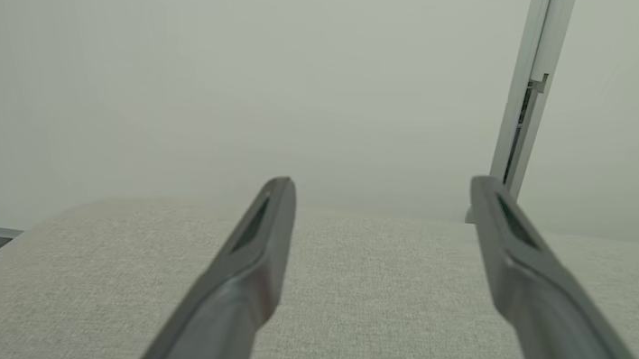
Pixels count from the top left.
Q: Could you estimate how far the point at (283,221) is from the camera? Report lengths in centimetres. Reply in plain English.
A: Looking through the camera, the point at (283,221) is about 9.4 cm away.
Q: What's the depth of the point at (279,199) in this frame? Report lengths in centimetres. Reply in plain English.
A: The point at (279,199) has a depth from the camera of 9.5 cm.
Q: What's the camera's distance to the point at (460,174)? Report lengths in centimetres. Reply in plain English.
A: The point at (460,174) has a depth from the camera of 79.2 cm.
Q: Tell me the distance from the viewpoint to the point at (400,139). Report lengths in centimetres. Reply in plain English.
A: Measured from the camera, the point at (400,139) is 78.1 cm away.
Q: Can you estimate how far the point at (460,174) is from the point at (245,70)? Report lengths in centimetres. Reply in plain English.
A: From the point at (245,70) to the point at (460,174) it is 42.4 cm.
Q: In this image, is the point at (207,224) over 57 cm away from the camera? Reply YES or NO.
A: NO
